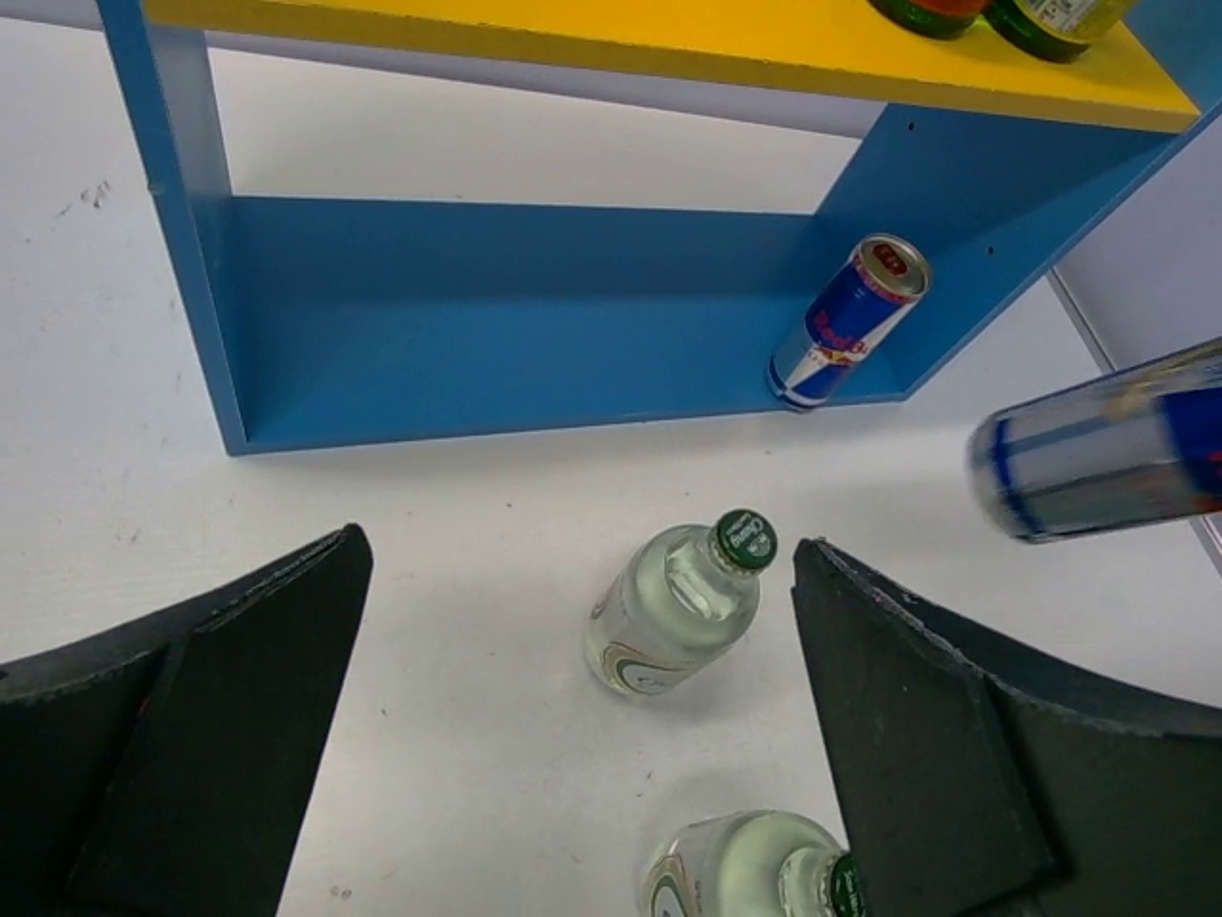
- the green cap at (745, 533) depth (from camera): 30.7 centimetres
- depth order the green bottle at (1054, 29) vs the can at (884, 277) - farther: the can
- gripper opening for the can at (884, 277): 4.9 centimetres
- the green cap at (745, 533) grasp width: 2.7 centimetres
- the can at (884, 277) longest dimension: 13.6 centimetres
